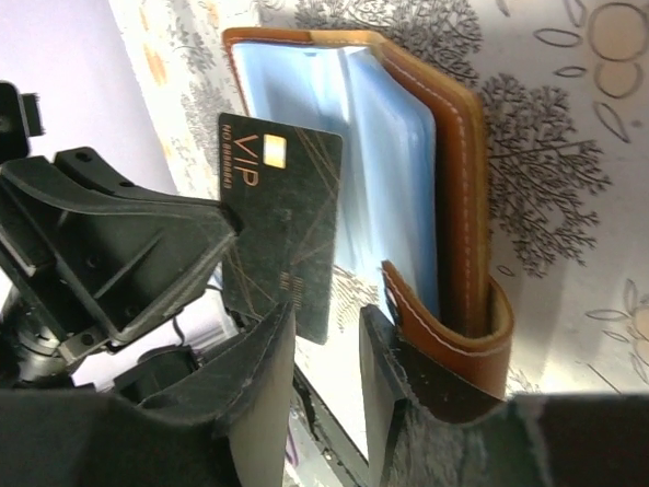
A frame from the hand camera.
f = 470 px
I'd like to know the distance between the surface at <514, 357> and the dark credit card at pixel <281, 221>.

roughly 9.3cm

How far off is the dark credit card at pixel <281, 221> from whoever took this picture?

roughly 17.9cm

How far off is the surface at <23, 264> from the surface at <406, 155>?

roughly 18.8cm

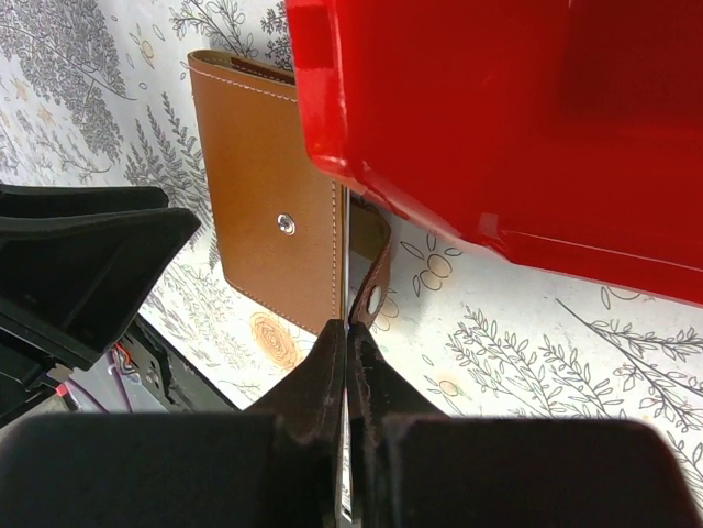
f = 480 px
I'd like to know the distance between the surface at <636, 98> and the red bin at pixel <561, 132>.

roughly 1.7cm

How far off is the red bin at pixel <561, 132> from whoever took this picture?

roughly 11.1cm

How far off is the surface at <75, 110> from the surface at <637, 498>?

roughly 33.8cm

